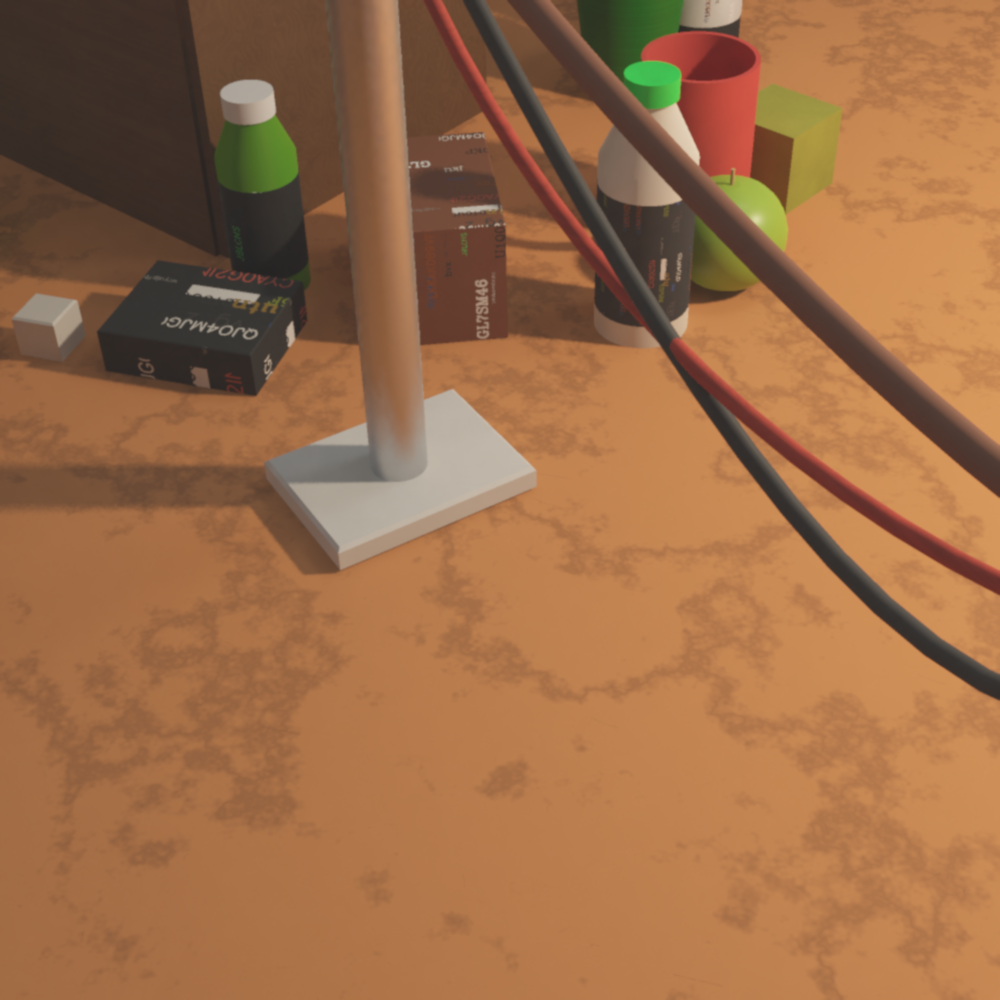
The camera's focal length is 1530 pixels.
<question>quick q: the surface at [797, 599] under 100 cm from the cam? True or false?</question>
<answer>true</answer>
<question>Determine whether the surface at [152, 625] is positioned farther from the camera than the box at [457, 239]. True or false?</question>
<answer>false</answer>
<question>Which object, the surface at [288, 97] or the surface at [154, 449], has more distance to the camera?</question>
<answer>surface at [288, 97]</answer>
